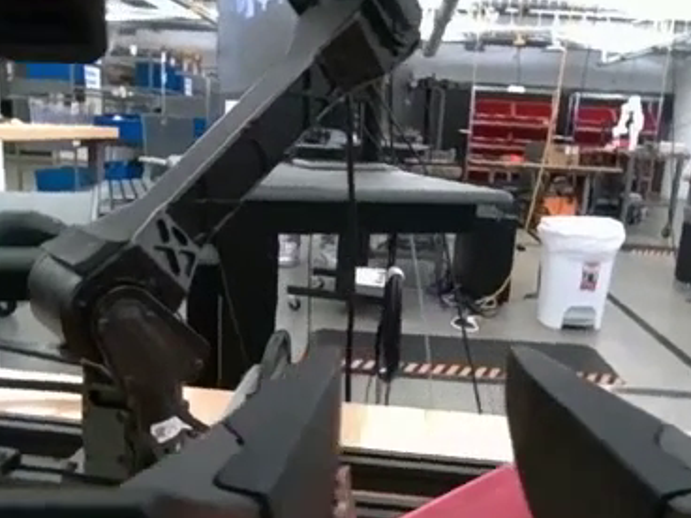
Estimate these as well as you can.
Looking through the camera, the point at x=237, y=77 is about 117.0 centimetres away.
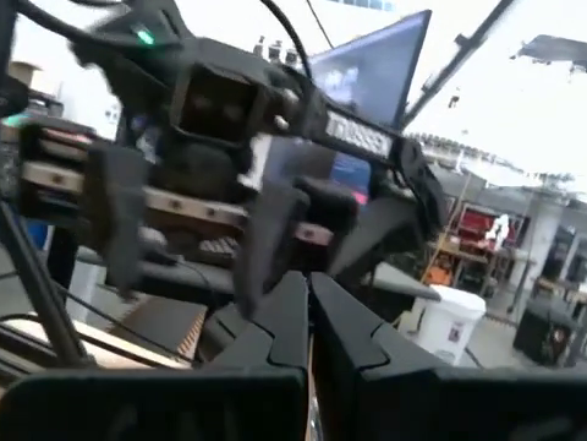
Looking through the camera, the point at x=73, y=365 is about 39.0 centimetres away.
